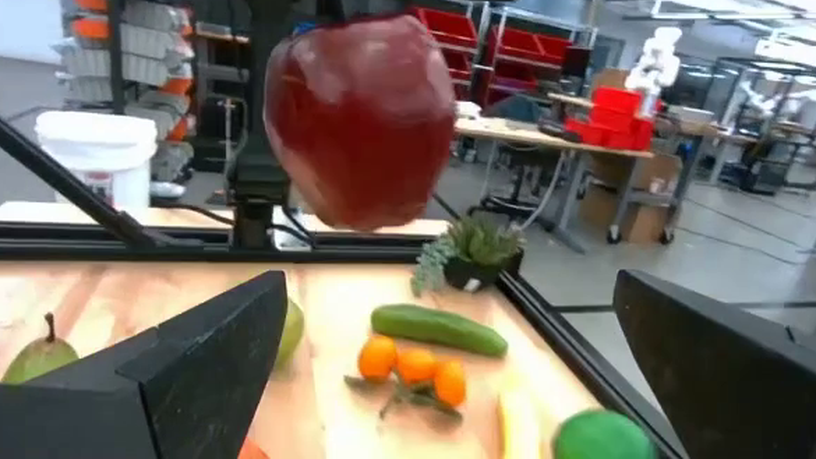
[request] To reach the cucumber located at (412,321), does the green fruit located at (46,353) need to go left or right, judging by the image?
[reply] right
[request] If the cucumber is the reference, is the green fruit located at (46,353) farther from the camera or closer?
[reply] closer
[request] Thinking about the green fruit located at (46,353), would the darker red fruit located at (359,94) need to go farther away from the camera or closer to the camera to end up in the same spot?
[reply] farther
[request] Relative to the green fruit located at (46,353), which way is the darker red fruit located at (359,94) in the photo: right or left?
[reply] right
